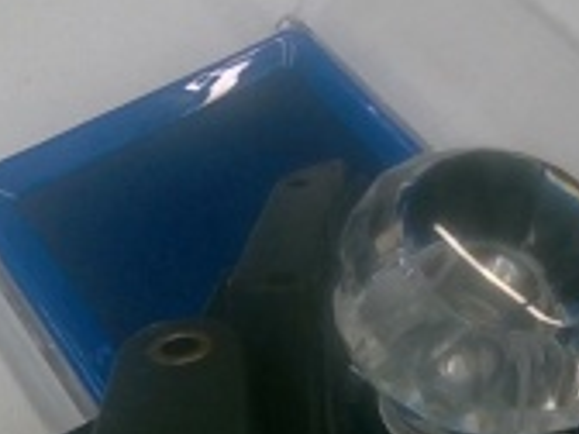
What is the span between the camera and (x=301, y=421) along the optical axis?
8.0cm

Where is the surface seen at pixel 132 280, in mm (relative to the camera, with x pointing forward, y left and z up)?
(146, 28, -12)

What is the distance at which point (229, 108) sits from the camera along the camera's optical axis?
6.69 inches

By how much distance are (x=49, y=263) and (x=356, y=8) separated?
0.366 ft

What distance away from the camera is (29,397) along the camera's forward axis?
0.149 m

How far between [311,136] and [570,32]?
95mm

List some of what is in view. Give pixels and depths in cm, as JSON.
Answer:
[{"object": "stamp", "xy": [487, 297], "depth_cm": 7.7}]

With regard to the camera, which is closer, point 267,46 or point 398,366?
point 398,366

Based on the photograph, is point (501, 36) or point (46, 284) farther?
point (501, 36)

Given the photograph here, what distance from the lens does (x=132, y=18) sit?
0.205m

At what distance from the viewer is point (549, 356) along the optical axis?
7.5 cm

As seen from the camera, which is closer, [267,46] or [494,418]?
[494,418]

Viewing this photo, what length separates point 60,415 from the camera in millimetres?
147

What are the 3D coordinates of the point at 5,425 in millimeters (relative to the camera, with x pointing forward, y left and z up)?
(146, 51, -38)

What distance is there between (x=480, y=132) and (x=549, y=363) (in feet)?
0.394

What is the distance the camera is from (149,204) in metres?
0.156

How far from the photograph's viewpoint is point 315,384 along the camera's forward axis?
7.9 centimetres

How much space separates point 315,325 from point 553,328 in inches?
0.98
